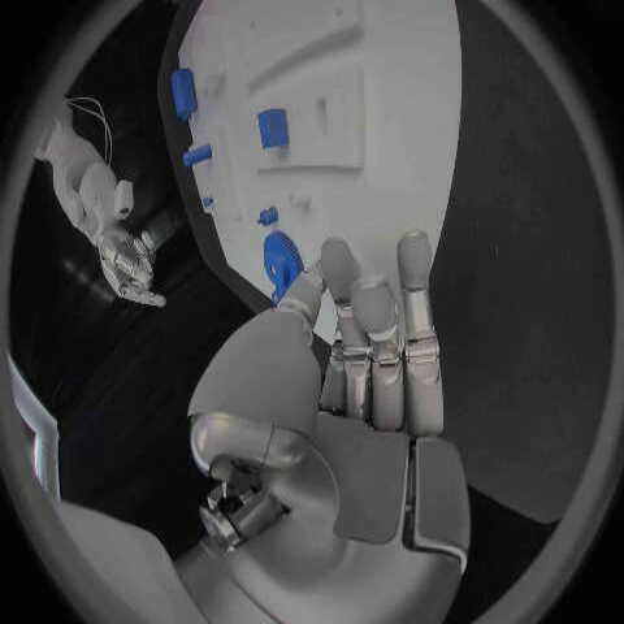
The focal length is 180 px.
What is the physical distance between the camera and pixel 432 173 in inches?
2.94

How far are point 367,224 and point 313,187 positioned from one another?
0.162 feet

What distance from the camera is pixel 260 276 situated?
0.28m

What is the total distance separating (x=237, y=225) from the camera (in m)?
0.24

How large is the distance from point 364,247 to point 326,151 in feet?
0.21

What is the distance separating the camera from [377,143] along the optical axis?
0.09 metres

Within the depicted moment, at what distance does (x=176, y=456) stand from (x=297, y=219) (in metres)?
0.87

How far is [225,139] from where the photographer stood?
0.514 feet

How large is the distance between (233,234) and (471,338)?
32.3 cm

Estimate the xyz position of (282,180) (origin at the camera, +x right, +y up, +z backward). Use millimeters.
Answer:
(-30, 97, -145)

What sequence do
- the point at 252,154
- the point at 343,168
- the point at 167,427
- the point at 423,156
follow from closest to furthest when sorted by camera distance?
the point at 423,156, the point at 343,168, the point at 252,154, the point at 167,427

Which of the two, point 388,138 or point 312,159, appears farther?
point 312,159

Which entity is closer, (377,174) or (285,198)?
(377,174)

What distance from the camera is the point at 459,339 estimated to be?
0.371 feet

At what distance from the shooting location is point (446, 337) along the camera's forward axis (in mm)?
122

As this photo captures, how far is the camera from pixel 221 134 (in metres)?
0.15

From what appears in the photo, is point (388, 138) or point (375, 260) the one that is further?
point (375, 260)

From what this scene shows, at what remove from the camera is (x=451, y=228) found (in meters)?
0.09

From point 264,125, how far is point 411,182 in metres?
0.10

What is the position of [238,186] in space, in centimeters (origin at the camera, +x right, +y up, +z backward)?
(-9.7, 12.8, -19.3)

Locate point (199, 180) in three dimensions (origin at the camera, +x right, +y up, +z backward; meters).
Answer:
(-0.201, 0.185, -0.239)

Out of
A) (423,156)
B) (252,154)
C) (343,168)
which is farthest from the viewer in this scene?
(252,154)

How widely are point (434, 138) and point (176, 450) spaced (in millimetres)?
976
